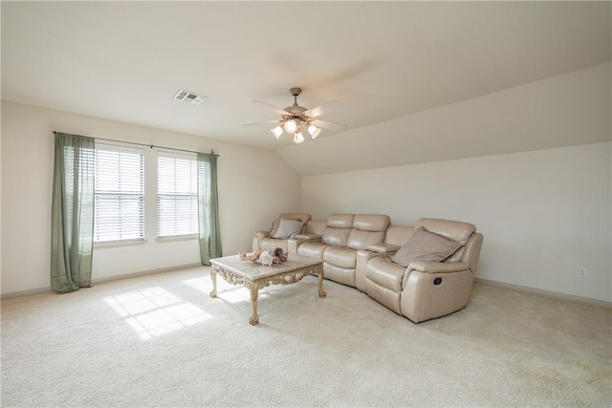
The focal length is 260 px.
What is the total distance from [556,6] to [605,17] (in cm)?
43

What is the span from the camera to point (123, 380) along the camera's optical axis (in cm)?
178

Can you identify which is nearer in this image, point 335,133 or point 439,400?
point 439,400

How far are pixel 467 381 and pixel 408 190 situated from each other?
11.4 feet

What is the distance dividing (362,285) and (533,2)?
3.08m

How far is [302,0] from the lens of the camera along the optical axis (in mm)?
1651

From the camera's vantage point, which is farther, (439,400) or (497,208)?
(497,208)

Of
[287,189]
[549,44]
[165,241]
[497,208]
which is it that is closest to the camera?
[549,44]

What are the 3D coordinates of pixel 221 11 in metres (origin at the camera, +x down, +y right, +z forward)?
(-1.31, -0.58, 1.75)

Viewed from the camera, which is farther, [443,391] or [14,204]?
[14,204]

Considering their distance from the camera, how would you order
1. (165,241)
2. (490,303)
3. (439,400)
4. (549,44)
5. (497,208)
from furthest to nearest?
(165,241), (497,208), (490,303), (549,44), (439,400)

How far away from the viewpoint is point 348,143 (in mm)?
4867

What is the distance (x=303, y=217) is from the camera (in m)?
5.63

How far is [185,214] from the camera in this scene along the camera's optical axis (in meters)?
4.82

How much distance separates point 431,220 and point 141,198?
4562 millimetres

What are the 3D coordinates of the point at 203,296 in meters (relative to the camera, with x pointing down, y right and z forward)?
(1.21, -1.34, 3.34)

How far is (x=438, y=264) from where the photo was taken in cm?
269

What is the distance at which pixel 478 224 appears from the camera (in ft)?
13.1

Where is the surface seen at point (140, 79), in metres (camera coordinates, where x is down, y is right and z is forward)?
(-1.31, -1.75, 2.71)

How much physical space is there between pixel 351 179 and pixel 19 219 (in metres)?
5.37

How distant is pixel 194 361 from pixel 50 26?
2738 mm

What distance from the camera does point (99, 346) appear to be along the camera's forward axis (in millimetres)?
2213

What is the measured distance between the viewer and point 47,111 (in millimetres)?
3506
